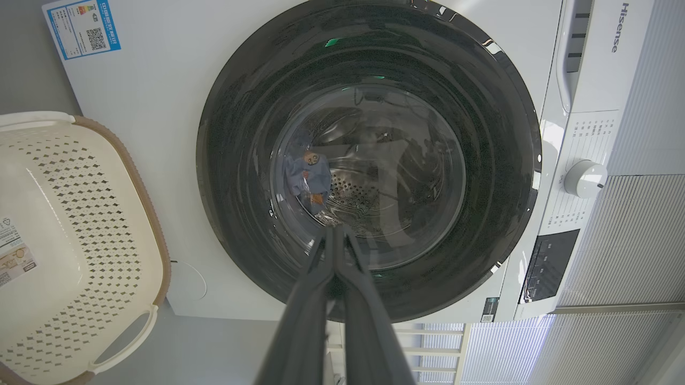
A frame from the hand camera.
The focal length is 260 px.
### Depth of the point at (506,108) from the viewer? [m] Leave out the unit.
0.277

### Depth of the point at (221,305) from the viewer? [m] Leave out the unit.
0.514

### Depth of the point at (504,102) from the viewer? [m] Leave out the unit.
0.276

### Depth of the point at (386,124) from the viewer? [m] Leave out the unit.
0.385

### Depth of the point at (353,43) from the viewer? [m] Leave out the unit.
0.295

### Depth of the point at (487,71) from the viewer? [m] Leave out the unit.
0.281

